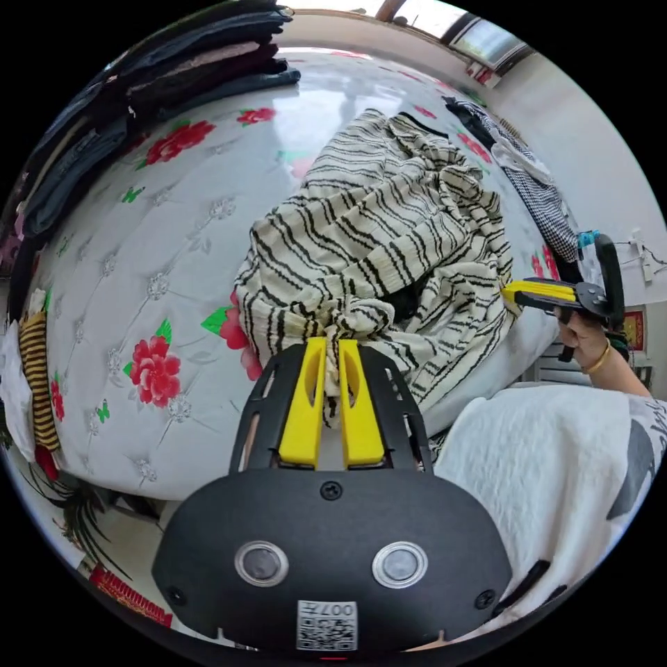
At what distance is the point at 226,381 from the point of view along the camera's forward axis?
0.166 m

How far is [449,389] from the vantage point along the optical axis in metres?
0.197

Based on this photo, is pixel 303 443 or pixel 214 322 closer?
pixel 303 443

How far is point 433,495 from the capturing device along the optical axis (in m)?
0.043

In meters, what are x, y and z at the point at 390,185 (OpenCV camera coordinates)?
(0.062, -0.172, 0.175)

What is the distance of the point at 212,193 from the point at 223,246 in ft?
0.273

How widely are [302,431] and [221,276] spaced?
17.1 cm

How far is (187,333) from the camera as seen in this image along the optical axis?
0.162 m

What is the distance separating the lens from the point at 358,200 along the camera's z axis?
0.563ft

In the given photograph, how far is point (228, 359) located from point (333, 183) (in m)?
0.212

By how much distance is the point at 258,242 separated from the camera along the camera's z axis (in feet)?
0.536

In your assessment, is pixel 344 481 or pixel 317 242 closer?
pixel 344 481

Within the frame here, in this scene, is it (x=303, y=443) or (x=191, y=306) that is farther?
(x=191, y=306)

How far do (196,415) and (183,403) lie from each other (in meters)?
0.018

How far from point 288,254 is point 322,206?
58 millimetres

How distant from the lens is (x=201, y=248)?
165 millimetres

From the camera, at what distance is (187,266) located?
0.534 feet

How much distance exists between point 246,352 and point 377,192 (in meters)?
0.211

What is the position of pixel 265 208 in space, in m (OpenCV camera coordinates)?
(-0.076, -0.141, 0.177)

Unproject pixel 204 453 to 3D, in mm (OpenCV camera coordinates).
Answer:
(-135, 118, 155)

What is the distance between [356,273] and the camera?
170 millimetres
